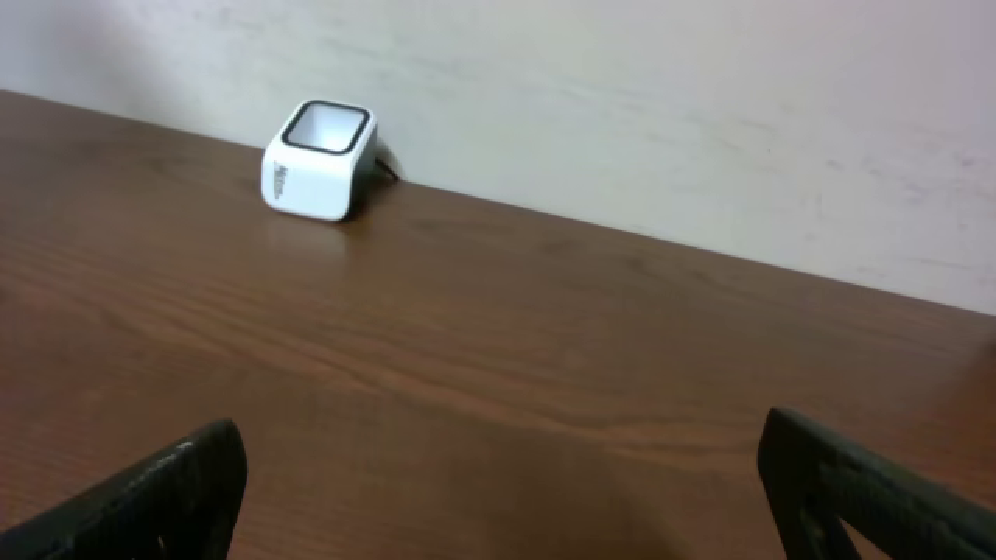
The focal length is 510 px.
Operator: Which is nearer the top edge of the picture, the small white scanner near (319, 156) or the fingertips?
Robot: The small white scanner near (319, 156) is closer to the top edge than the fingertips.
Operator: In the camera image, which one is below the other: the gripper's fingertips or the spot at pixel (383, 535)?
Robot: In the camera image, the spot at pixel (383, 535) is below the gripper's fingertips.
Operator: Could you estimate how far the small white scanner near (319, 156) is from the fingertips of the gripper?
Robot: 44.7 cm away.
